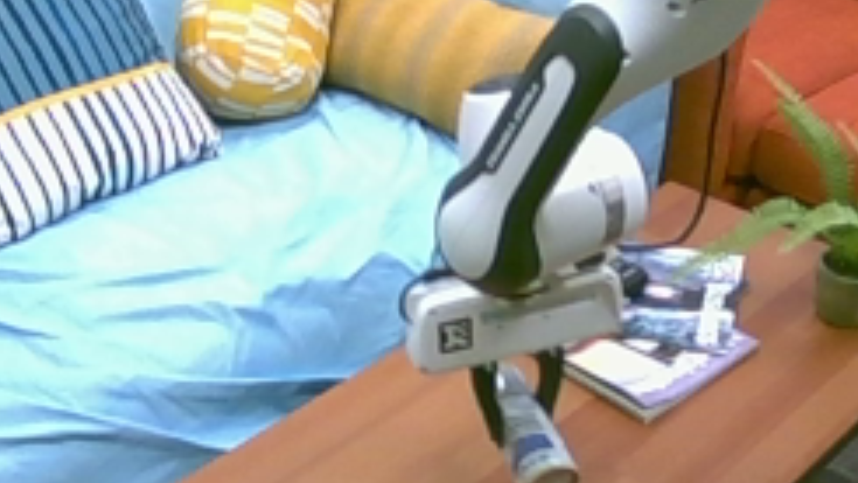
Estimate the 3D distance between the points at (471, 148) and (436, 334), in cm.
17.0
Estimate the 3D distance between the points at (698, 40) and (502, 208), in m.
0.184
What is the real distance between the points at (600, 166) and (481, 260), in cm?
12.3
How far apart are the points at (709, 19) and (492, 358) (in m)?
0.417
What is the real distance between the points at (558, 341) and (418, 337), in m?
0.134
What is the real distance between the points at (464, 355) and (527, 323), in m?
0.062
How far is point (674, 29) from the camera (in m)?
0.893
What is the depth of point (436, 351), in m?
1.197
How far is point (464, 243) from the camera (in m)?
1.023
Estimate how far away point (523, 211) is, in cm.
98.5
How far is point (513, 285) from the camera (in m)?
1.023
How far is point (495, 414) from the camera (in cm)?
125.8
